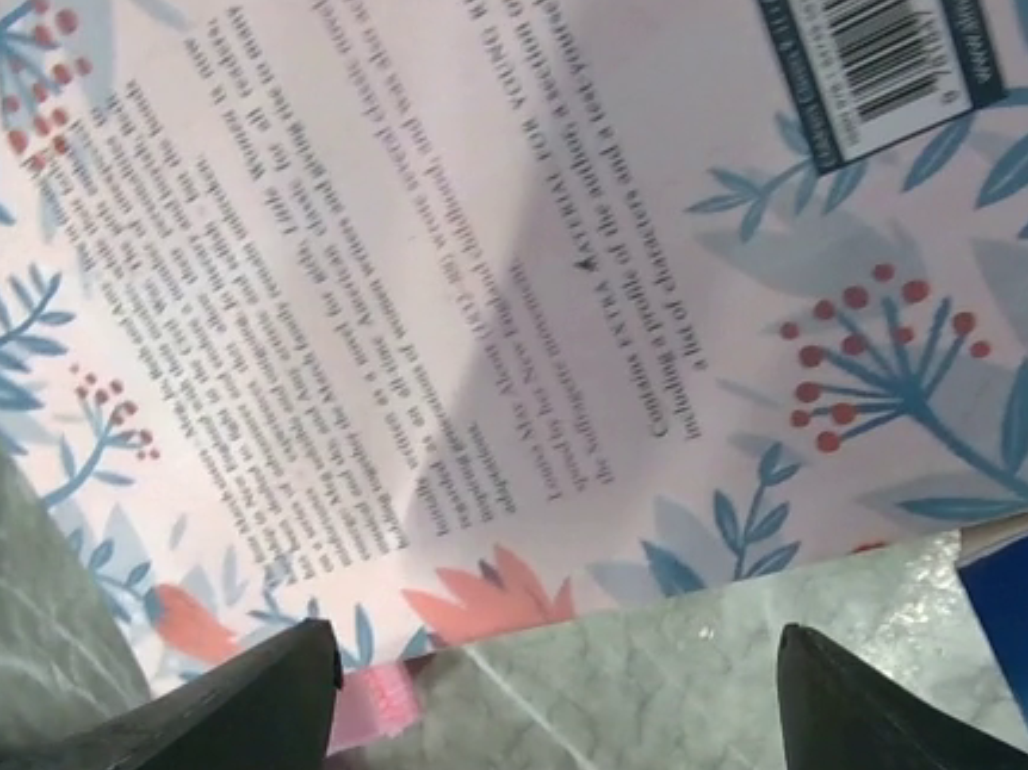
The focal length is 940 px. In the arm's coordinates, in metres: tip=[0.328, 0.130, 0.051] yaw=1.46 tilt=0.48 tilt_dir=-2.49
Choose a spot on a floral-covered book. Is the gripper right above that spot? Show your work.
Floral-covered book: at (525, 318)
Spot straight below the gripper: (580, 604)
Offset right in the image ≈ -0.010 m
Offset up in the image ≈ 0.046 m
Image right, in the arm's axes = (cos(yaw), sin(yaw)) = (cos(1.46), sin(1.46)) = (0.111, 0.994)
Image up, in the arm's axes = (-sin(yaw), cos(yaw)) = (-0.994, 0.111)
Move = offset right * image right + offset up * image up = -0.010 * (0.111, 0.994) + 0.046 * (-0.994, 0.111) = (-0.047, -0.005) m
Target = tip + move = (0.328, 0.130) + (-0.047, -0.005) = (0.281, 0.125) m
Length of the move = sqrt((-0.047)^2 + (-0.005)^2) = 0.047 m
Lined up (within 0.02 m)? 0.047 >= 0.02, so no
